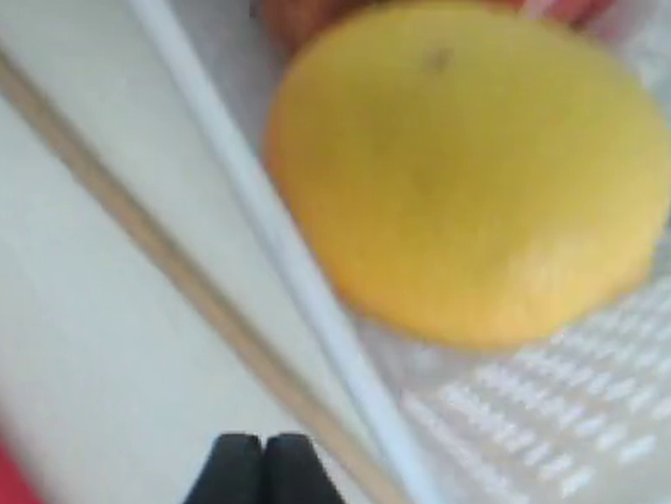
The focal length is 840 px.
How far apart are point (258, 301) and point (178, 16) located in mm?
67

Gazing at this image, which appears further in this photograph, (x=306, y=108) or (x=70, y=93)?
(x=70, y=93)

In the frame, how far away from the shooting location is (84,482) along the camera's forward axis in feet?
0.599

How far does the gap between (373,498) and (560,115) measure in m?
0.109

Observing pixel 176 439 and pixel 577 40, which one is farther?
pixel 176 439

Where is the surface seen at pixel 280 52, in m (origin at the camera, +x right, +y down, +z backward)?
(-0.012, -0.045, -0.190)

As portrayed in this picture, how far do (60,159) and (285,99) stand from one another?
0.280 ft

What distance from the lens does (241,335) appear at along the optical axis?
0.189 metres

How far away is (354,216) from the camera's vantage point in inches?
4.36

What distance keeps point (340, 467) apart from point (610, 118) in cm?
10.6

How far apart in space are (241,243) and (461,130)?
88 mm

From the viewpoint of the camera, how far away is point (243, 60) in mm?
189

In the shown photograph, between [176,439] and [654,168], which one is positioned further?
[176,439]

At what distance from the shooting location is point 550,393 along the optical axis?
0.500ft

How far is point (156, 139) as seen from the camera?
0.620 ft

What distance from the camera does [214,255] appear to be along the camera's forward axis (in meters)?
0.190

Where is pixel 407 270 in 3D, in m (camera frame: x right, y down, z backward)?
(0.009, 0.002, -0.109)

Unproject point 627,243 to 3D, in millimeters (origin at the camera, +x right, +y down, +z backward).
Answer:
(39, -1, -118)

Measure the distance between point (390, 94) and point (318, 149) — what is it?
0.012m

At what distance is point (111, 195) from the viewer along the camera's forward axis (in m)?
0.187

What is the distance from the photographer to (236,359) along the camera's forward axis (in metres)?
0.190
